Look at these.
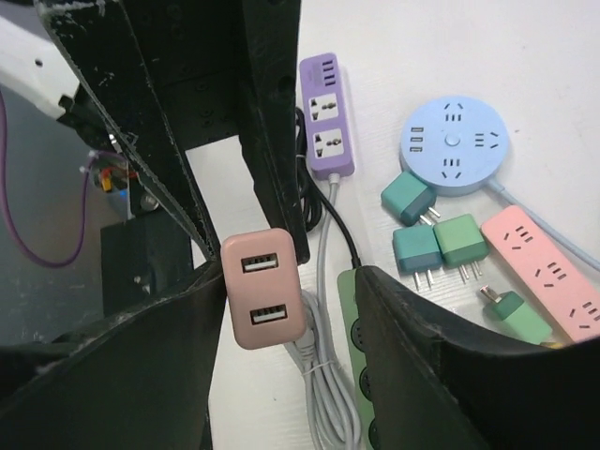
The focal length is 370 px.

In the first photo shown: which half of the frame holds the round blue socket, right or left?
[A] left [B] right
[B]

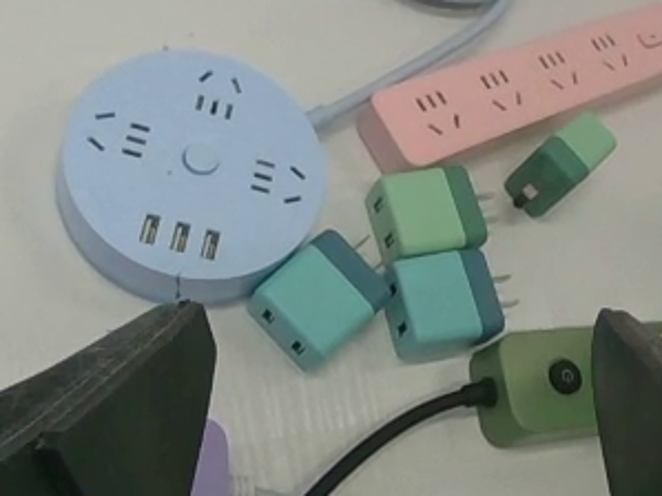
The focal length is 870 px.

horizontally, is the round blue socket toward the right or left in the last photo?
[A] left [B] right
[A]

